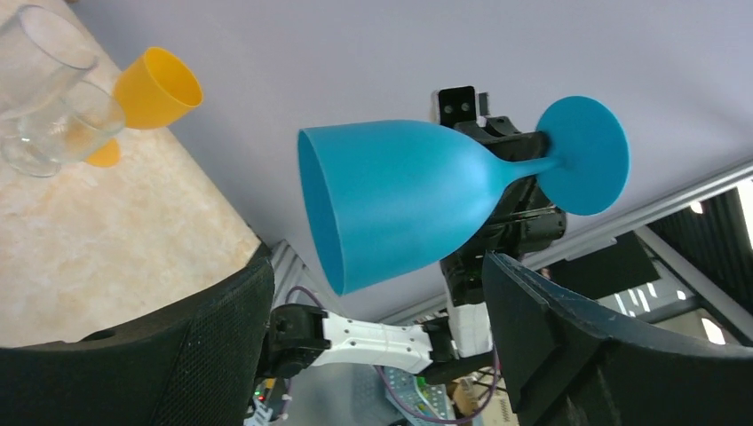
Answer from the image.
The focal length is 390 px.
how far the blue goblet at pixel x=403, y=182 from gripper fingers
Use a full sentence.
Right now, the blue goblet at pixel x=403, y=182 is 1.5 in from the gripper tips.
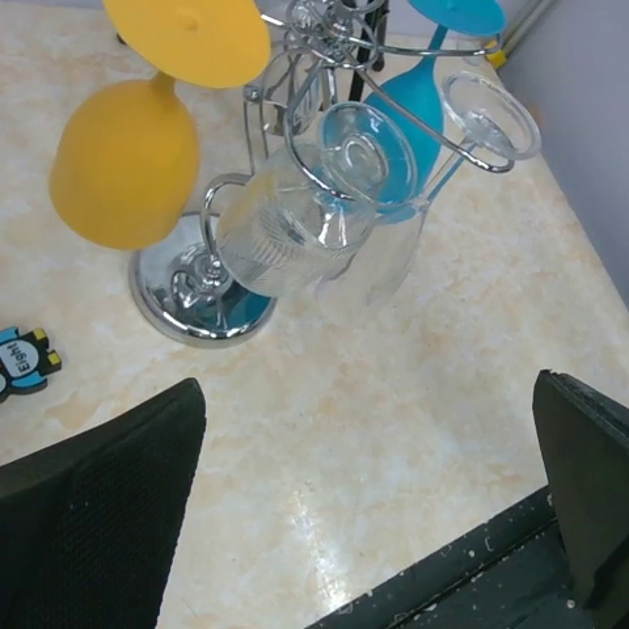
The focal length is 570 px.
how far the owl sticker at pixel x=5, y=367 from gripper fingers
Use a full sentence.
Right now, the owl sticker at pixel x=5, y=367 is 16.5 in from the gripper tips.
